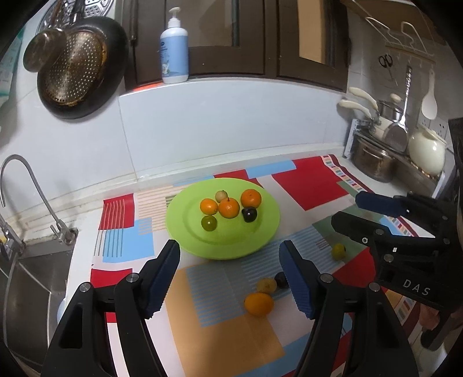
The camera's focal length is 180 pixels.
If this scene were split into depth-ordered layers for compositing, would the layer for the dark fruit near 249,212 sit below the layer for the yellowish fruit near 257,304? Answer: Yes.
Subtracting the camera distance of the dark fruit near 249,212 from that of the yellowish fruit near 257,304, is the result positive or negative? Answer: Negative.
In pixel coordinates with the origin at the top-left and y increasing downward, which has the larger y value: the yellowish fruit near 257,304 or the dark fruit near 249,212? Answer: The yellowish fruit.
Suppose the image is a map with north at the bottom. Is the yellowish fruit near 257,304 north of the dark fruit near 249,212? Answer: Yes.
